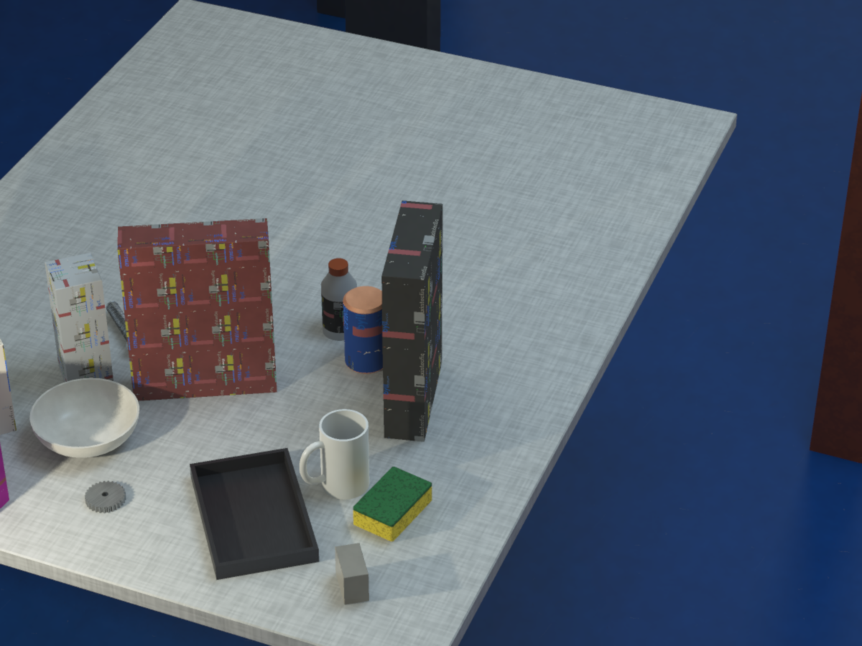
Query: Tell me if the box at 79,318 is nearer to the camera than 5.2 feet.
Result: no
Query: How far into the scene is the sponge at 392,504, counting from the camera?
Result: roughly 9.7 feet
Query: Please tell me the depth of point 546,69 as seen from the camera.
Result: roughly 18.8 feet
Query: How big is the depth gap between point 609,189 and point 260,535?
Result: roughly 2.2 feet
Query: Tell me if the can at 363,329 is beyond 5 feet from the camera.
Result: yes
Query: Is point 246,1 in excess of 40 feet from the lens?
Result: no
